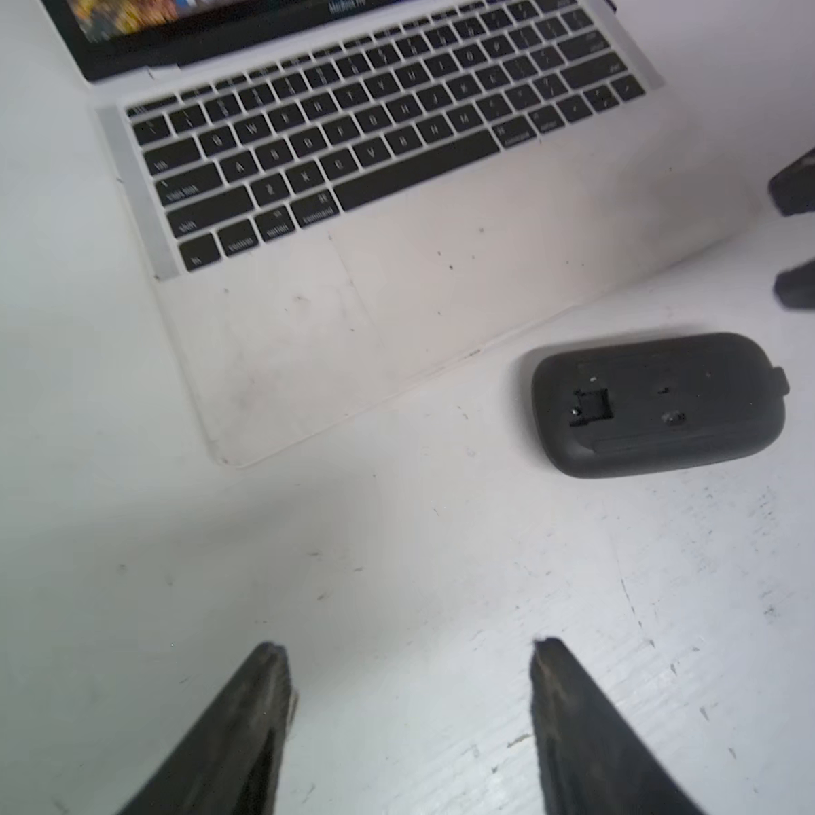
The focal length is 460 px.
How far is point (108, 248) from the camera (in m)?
0.224
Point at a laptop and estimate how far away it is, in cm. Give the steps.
Location: (400, 176)
Endpoints: (138, 235), (638, 48)
Size in the image = √((638 − 138)² + (235 − 48)²) = 534 px
Real size ≈ 30.0 cm
Depth = focal length × real size / size in the image = 460 × 30.0 / 534 = 25.8 cm
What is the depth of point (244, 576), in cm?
18.8
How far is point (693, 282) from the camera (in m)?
0.244
